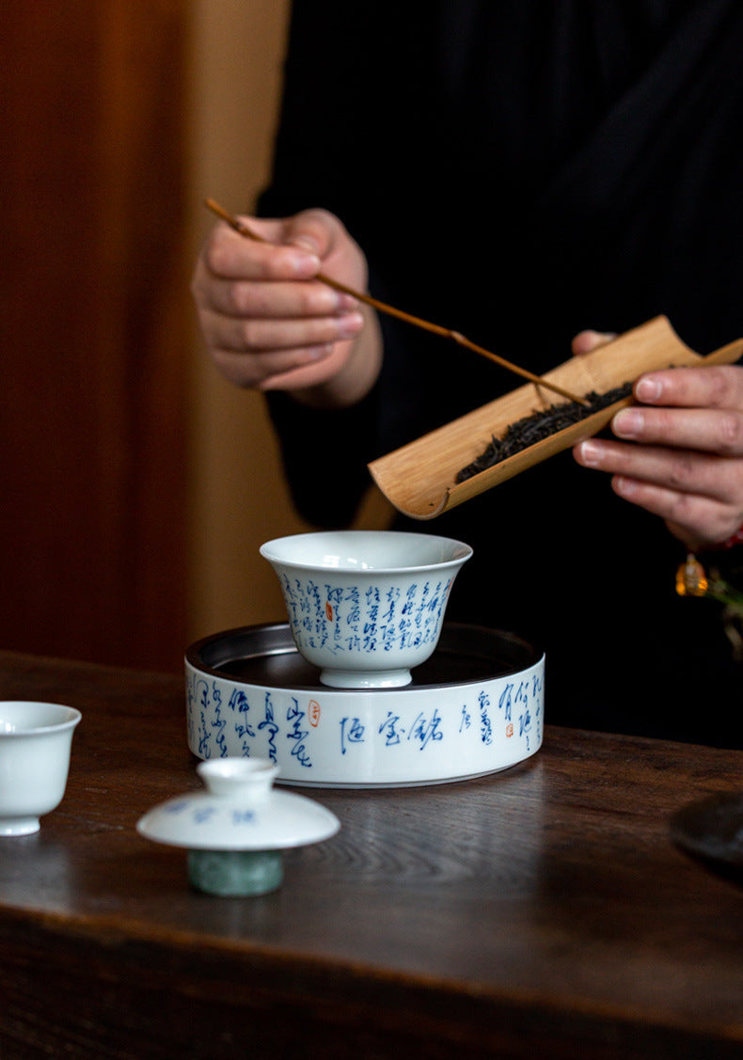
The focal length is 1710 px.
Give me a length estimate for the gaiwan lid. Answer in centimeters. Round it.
7
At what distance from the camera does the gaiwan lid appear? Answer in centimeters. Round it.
60
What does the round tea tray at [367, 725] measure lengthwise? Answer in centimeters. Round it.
15
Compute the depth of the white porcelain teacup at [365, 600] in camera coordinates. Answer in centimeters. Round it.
73
